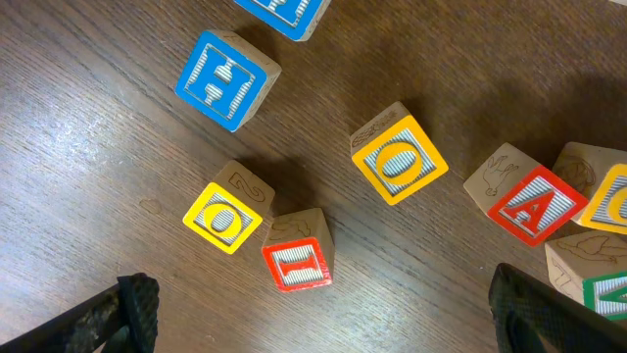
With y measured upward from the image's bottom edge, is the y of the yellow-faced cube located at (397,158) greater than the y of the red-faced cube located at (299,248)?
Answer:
yes
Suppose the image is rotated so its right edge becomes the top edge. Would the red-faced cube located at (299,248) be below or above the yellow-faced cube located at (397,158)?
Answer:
below
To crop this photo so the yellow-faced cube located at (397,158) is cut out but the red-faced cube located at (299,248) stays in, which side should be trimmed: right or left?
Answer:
right
